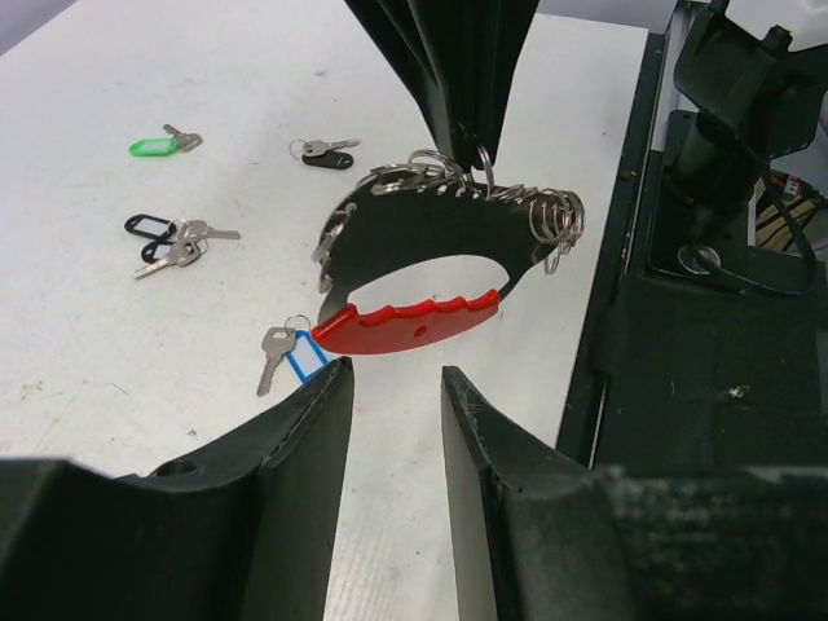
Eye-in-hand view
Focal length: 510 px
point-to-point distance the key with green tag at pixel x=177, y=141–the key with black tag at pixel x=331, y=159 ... 15.4 centimetres
